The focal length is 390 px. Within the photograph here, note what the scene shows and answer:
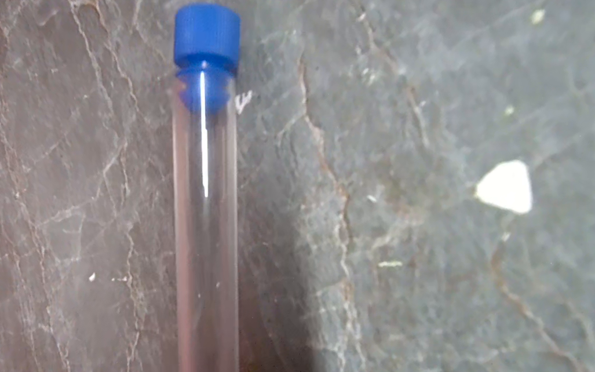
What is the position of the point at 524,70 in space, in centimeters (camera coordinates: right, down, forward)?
(3.9, -1.9, 8.2)

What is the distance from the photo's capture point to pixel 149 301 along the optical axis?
0.380 ft

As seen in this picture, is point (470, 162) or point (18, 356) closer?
point (470, 162)

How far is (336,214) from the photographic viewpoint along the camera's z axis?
0.09 meters

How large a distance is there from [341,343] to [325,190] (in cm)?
3.4

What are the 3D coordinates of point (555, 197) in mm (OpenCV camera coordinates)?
(44, 3, 80)

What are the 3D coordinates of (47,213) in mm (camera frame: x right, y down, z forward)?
(-97, 9, 136)

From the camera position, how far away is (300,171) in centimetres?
9.7

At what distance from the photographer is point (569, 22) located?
0.263ft

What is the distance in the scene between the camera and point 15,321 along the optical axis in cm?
14.6

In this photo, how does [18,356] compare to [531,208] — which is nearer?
[531,208]

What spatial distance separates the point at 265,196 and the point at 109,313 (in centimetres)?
7.2

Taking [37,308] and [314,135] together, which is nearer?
[314,135]

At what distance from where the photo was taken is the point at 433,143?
0.286 feet

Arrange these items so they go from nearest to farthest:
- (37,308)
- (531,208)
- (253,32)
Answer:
(531,208) → (253,32) → (37,308)

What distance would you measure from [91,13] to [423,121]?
4.30 inches

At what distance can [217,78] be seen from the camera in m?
0.09

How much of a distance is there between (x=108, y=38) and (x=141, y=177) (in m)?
0.04

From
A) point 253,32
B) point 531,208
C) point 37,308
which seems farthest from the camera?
point 37,308

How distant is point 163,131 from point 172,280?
4.2 cm

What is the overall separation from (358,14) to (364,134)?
2.4cm

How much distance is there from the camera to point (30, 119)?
0.457ft

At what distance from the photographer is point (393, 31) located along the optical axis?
0.09 metres
